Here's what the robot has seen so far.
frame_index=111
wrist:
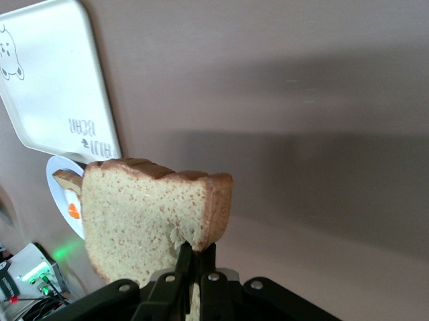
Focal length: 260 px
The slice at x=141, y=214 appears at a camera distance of 162 mm.
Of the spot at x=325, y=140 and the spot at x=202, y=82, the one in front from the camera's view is the spot at x=325, y=140.
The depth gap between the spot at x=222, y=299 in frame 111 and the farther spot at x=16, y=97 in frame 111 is 469 mm.
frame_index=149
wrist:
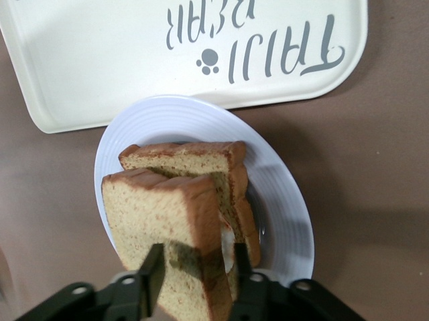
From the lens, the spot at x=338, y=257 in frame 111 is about 286 mm away.
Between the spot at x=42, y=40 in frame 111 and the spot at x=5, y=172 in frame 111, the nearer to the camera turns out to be the spot at x=42, y=40 in frame 111.
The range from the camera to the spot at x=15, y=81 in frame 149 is 350 mm.
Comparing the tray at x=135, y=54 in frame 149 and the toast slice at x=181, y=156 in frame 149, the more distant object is the tray.
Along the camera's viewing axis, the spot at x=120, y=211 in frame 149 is 187 mm out.
